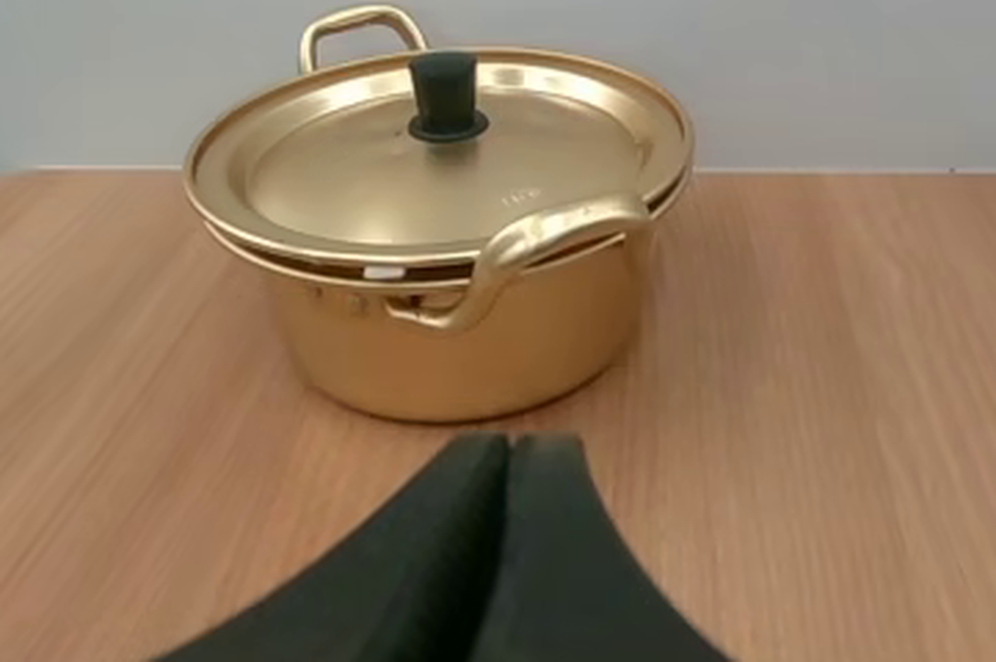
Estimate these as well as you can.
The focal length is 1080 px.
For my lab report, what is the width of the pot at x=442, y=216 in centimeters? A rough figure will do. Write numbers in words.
Fifteen centimetres.

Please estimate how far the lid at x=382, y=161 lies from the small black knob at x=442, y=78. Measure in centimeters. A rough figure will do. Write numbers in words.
Three centimetres.

